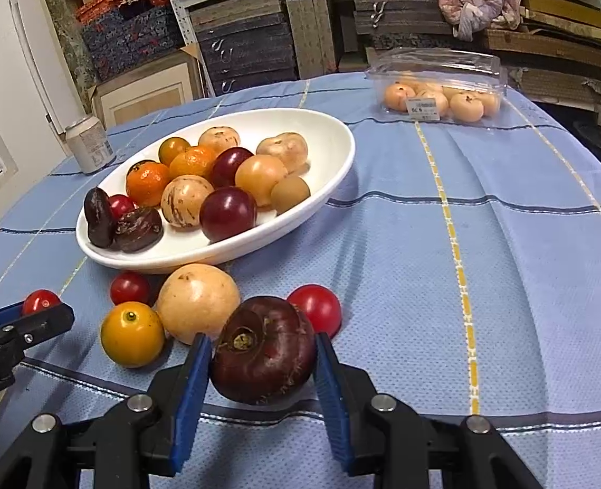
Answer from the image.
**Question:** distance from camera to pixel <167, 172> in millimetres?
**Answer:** Approx. 276 mm

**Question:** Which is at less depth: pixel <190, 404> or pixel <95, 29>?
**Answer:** Pixel <190, 404>

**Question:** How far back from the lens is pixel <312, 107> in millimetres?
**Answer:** Approx. 433 mm

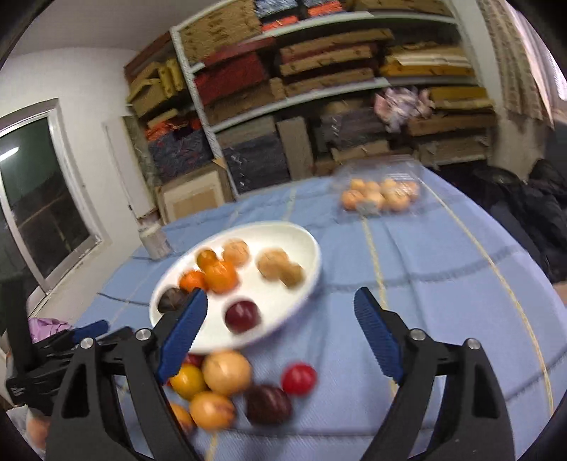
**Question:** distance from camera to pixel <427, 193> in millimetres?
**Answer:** Approx. 357 mm

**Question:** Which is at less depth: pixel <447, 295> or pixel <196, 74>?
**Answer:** Pixel <447, 295>

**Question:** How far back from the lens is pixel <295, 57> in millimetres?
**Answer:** Approx. 977 mm

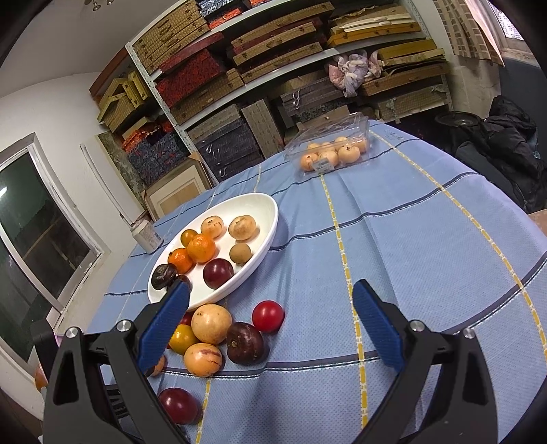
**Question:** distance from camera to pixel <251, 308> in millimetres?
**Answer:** Approx. 224 mm

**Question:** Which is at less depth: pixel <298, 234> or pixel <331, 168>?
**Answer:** Pixel <298, 234>

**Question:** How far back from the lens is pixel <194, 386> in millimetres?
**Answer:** Approx. 164 mm

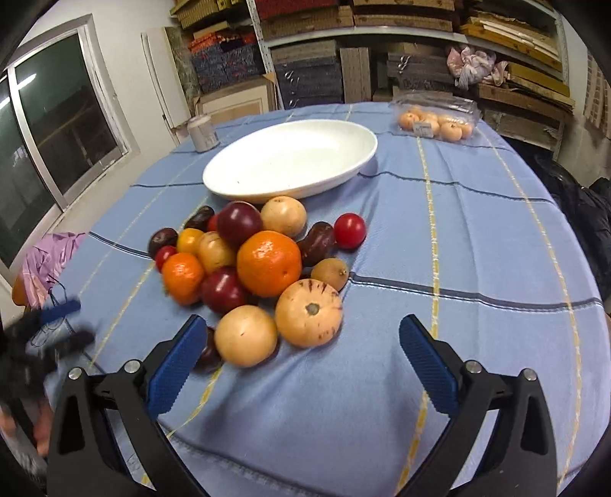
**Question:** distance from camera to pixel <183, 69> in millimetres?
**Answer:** Approx. 1144 mm

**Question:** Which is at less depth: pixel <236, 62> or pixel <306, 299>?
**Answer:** Pixel <306, 299>

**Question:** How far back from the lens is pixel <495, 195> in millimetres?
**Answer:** Approx. 220 mm

